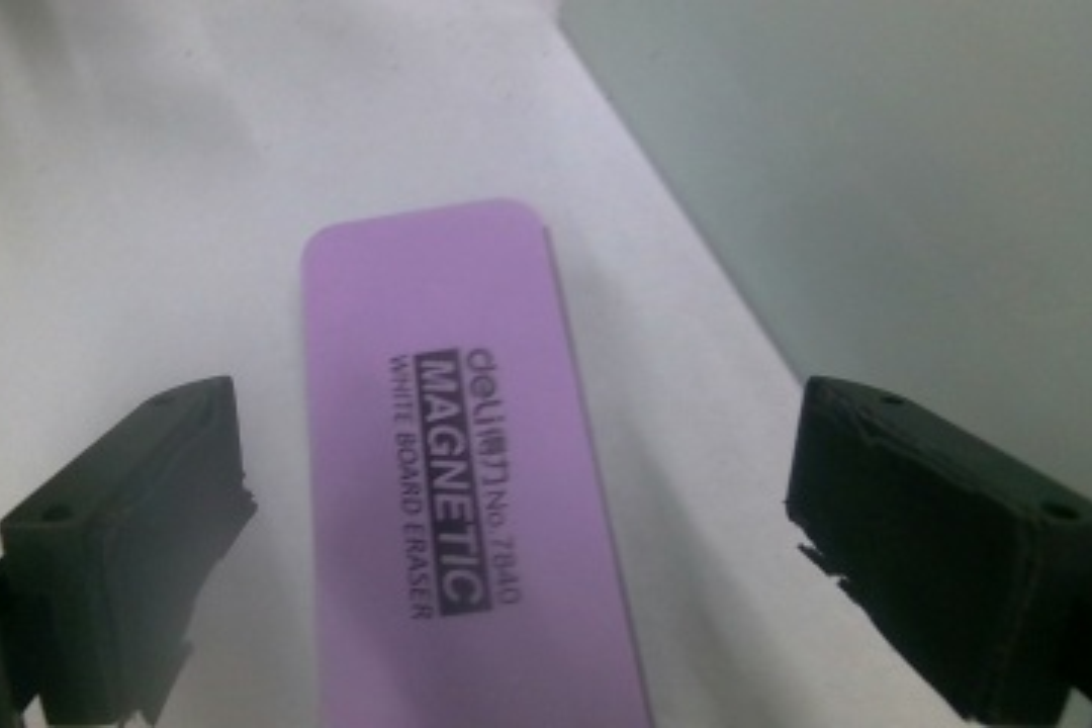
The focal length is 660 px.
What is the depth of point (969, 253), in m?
0.11
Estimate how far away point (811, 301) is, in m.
0.14
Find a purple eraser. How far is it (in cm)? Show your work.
Pixel: (474, 614)
Opposite edges: (314, 474), (593, 463)
Size in the image = √((593 - 314)² + (474 - 463)²) = 279 px
Real size ≈ 4.8 cm
Depth = focal length × real size / size in the image = 660 × 4.8 / 279 = 11.4 cm
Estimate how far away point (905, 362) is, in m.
0.12
